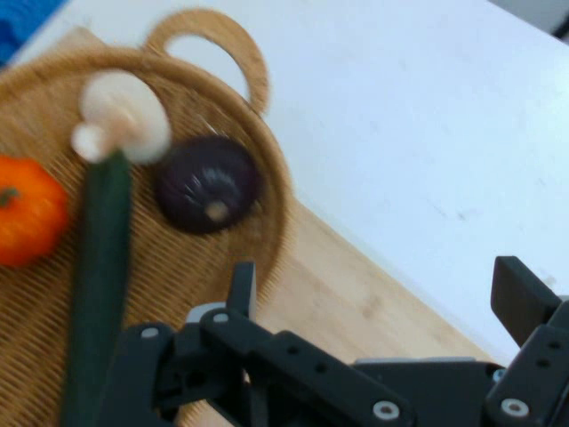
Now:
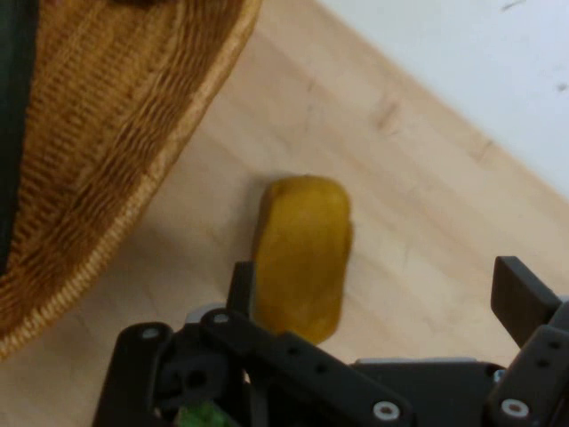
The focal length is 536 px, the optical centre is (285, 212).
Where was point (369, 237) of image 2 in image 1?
hidden
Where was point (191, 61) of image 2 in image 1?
[233, 274]
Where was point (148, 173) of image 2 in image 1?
hidden
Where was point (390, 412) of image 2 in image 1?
on the gripper
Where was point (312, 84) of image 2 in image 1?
[318, 284]
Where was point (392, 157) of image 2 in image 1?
[378, 342]
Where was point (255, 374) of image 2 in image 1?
on the gripper
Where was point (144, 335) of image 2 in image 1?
on the gripper
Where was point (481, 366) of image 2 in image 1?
on the gripper
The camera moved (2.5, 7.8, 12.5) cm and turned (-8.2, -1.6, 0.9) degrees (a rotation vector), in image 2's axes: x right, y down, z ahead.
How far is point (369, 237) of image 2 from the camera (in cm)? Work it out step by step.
Same point in image 1: hidden, so can't triangulate
Depth: about 33.1 cm
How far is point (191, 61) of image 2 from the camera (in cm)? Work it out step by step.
Same point in image 1: (233, 274)
Lens distortion: small
Corrected for the turn = (233, 274) rotated by (8.2, 1.6, -0.9) degrees = (249, 198)
Shift in y = 198 - 61 = 137 px
Pixels from centre = 198 - 212 = -14 px
Depth = (focal length * move down - pixels from centre * move ahead) / shift = (536 * 7.8 - (-14) * 12.5) / 137 = (4180.8 - (-175)) / 137 = 4355.8 / 137 = 31.8 cm
